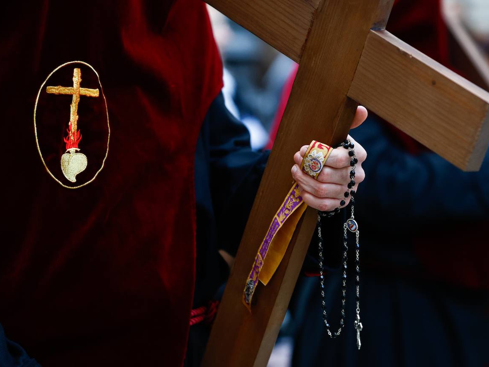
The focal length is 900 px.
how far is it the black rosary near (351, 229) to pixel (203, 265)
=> 26.4 centimeters.
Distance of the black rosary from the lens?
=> 107.5 centimeters.
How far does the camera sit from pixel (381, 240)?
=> 168.6 centimeters.
